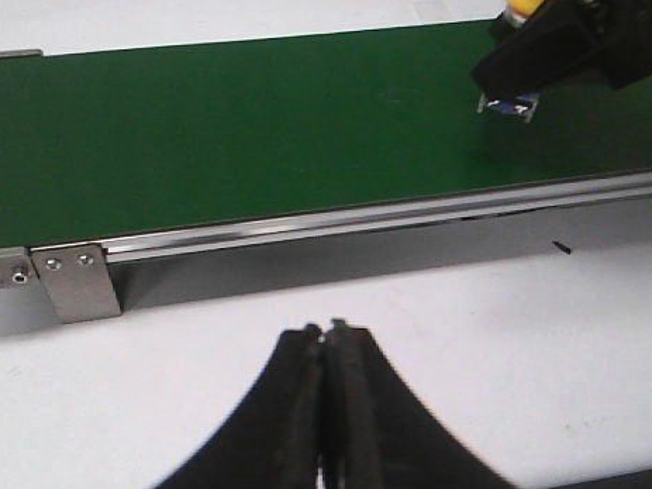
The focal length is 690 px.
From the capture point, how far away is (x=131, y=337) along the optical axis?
395 millimetres

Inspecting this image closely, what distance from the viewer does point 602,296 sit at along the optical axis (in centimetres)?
42.8

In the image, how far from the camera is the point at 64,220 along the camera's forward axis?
35.4 centimetres

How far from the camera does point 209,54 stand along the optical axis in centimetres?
43.7

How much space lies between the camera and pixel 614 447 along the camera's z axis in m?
0.373

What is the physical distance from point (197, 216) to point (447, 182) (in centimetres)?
13.8

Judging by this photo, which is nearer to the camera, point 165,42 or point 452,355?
point 452,355

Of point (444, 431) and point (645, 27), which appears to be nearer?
point (444, 431)

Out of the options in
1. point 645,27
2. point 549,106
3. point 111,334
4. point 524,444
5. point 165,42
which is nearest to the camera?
point 645,27

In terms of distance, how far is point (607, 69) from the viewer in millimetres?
314

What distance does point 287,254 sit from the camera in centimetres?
43.5

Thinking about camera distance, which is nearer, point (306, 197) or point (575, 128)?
point (306, 197)

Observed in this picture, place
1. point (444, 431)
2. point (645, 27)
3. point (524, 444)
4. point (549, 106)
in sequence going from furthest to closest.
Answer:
point (549, 106) → point (524, 444) → point (645, 27) → point (444, 431)

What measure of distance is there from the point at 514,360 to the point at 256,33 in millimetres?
333

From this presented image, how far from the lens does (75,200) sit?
0.363 m

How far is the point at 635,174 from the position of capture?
39.5 cm

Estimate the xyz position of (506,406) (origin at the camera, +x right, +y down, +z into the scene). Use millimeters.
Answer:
(98, 88, 383)

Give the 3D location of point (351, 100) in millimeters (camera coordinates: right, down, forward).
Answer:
(16, -88, 419)

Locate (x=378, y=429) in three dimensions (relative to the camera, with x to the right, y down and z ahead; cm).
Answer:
(0.6, 2.2, 8.5)

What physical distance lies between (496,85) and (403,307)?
0.141 m

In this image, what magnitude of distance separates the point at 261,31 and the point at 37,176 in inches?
10.17

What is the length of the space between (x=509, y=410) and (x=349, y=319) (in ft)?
0.332
